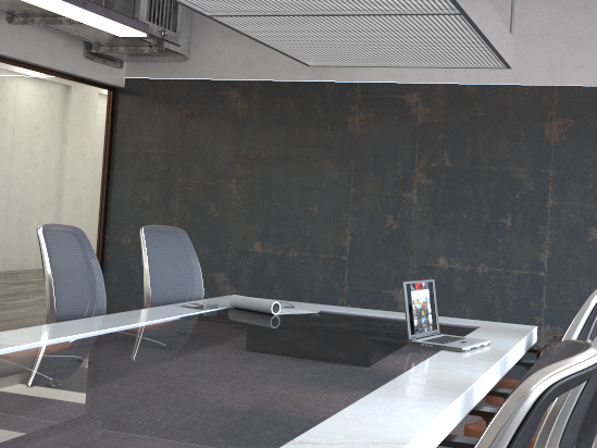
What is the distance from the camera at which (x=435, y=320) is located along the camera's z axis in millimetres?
4627

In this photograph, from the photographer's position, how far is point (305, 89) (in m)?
9.18

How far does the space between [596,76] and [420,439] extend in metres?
6.36

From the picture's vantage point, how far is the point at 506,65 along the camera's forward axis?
5955mm

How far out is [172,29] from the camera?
8.00m

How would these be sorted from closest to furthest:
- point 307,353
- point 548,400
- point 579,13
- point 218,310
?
1. point 548,400
2. point 307,353
3. point 218,310
4. point 579,13

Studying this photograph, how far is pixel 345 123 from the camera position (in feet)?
29.6

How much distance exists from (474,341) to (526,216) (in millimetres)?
4267

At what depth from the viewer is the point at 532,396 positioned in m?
1.21

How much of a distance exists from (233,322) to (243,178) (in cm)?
470

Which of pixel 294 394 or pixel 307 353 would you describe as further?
pixel 307 353

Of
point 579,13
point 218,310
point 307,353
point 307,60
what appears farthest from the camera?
point 579,13

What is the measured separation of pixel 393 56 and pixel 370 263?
329cm

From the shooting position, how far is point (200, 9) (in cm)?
486

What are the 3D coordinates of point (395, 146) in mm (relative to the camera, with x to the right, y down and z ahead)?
(893, -718, 8871)

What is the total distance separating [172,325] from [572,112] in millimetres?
5061

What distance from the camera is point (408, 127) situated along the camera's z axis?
8.84m

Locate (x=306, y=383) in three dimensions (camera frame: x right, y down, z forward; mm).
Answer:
(26, 533, 3266)

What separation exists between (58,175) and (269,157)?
200 cm

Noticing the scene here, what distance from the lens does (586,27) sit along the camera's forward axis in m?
8.31

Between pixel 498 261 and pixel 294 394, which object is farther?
pixel 498 261

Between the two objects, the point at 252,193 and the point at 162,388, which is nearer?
the point at 162,388

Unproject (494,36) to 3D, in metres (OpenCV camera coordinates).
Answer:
(1.09, -1.04, 5.31)
